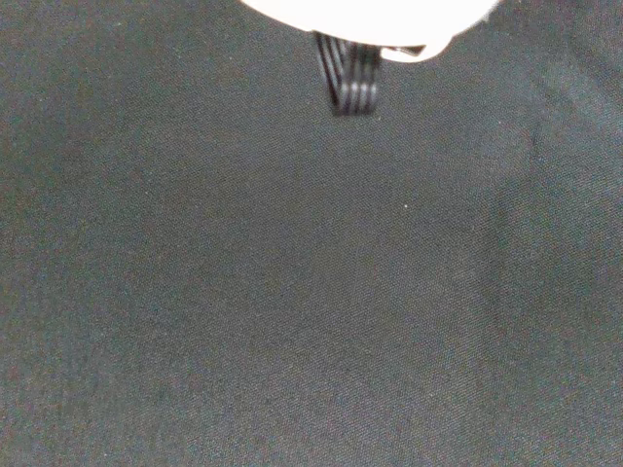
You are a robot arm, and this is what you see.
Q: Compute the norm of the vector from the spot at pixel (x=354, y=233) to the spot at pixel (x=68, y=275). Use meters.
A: I get 0.097 m.
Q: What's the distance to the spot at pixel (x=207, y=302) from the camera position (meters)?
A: Looks like 0.200 m.
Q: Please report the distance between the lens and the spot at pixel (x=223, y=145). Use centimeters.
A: I'd say 20.6 cm.
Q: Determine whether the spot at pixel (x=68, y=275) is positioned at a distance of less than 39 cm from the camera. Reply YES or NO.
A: YES
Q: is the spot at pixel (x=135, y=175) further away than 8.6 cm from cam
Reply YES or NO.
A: YES
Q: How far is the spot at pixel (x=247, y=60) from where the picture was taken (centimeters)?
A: Its depth is about 20.9 cm.
